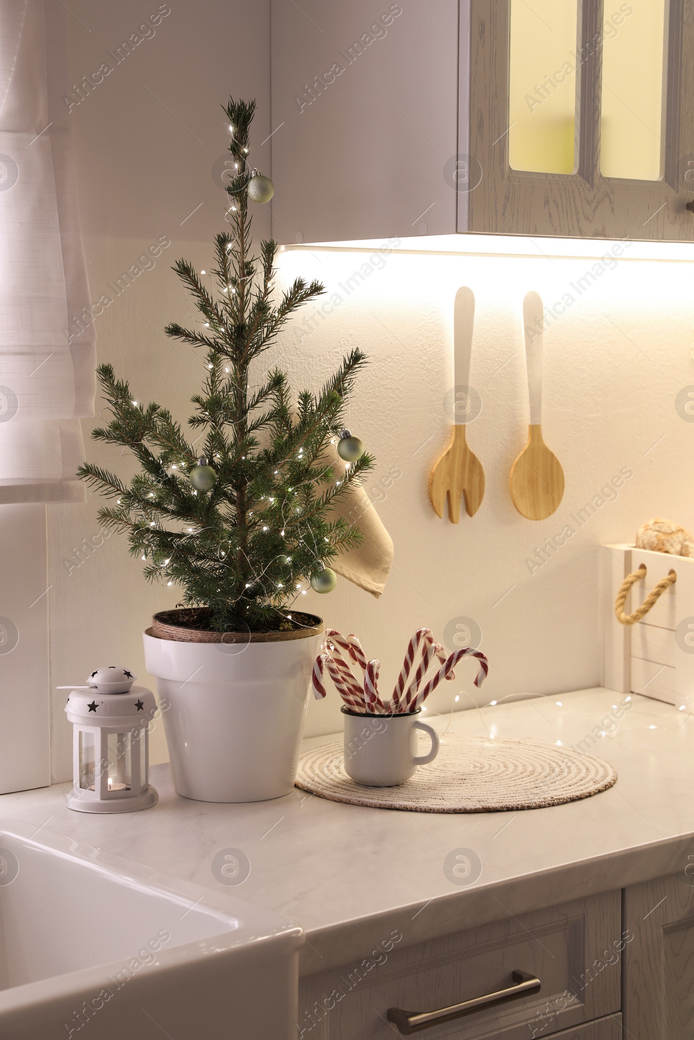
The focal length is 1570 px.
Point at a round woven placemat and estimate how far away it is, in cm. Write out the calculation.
Pixel: (468, 777)
Edge pixels: (296, 780), (615, 774)
Size in the image = √((615 − 296)² + (780 − 774)²) = 319 px
Real size ≈ 37.6 cm
Depth = focal length × real size ÷ size in the image = 1570 × 37.6 ÷ 319 = 185.1 cm
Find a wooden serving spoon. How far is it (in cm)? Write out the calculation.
Pixel: (458, 451)
Edge pixels: (456, 522), (464, 287)
Size in the image = √((464 − 456)² + (522 − 287)²) = 235 px
Real size ≈ 32.0 cm
Depth = focal length × real size ÷ size in the image = 1570 × 32.0 ÷ 235 = 213.8 cm
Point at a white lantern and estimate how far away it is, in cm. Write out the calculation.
Pixel: (110, 742)
Edge pixels: (110, 666), (111, 811)
Size in the image = √((111 − 110)² + (811 − 666)²) = 145 px
Real size ≈ 16.2 cm
Depth = focal length × real size ÷ size in the image = 1570 × 16.2 ÷ 145 = 175.4 cm
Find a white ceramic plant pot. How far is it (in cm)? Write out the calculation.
Pixel: (232, 713)
Edge pixels: (222, 643), (247, 801)
Size in the image = √((247 − 222)² + (801 − 643)²) = 160 px
Real size ≈ 17.9 cm
Depth = focal length × real size ÷ size in the image = 1570 × 17.9 ÷ 160 = 175.6 cm
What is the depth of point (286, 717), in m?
1.769
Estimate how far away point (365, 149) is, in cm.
183.8
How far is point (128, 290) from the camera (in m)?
1.870
